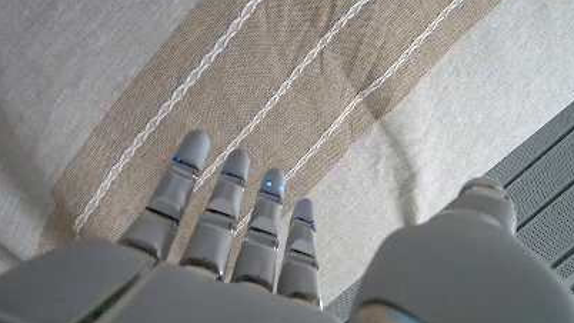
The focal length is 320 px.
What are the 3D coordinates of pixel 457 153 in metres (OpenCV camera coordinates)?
(0.350, -0.013, 0.643)

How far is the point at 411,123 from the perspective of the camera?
0.588 metres

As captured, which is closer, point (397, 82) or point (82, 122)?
point (82, 122)

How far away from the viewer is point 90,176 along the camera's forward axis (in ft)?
1.616

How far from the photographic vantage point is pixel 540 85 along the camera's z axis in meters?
0.635

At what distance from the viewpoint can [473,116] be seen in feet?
2.050

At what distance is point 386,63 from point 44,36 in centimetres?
48.3

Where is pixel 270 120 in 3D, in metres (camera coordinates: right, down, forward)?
(-0.026, -0.059, 0.544)

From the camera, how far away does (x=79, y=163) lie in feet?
1.582

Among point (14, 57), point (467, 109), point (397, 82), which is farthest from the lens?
point (467, 109)

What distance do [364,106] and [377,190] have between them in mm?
163

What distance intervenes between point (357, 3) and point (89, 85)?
0.400 metres

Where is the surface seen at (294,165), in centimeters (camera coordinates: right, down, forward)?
(1.6, 0.9, 57.8)

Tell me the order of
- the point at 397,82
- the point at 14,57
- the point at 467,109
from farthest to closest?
the point at 467,109 → the point at 397,82 → the point at 14,57

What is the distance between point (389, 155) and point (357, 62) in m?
0.173

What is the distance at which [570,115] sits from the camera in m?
1.385

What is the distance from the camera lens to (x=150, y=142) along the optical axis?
50.8 cm

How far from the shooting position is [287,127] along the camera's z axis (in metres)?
0.553

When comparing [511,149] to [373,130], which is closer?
[373,130]

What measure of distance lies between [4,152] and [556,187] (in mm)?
1678

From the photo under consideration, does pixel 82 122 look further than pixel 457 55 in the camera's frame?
No

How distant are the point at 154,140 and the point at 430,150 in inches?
19.58

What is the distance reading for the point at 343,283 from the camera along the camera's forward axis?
694 mm
